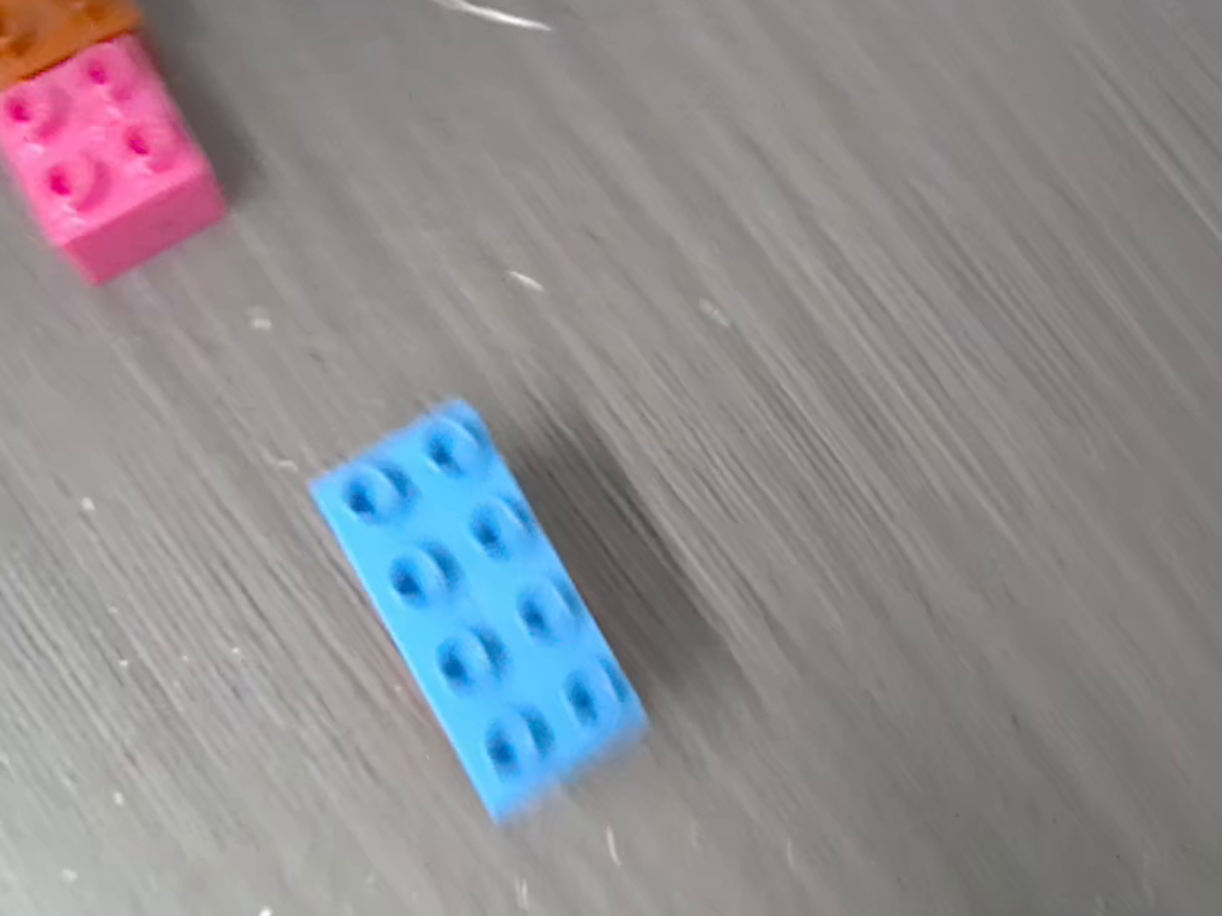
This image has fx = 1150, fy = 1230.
Actual length of the blue brick located at x=429, y=518, please. Reply in plain English.
I'd say 6.4 centimetres.
The blue brick located at x=429, y=518: how wide? Reply in plain English.
Around 3.1 centimetres across.
How far should the jaws open to grab the pink brick located at x=88, y=127? Reply in plain English.
I'd estimate 3.2 centimetres.
Please report the distance between the lens and the pink brick located at x=88, y=127. Reply in plain English.
It's about 22.7 centimetres away.
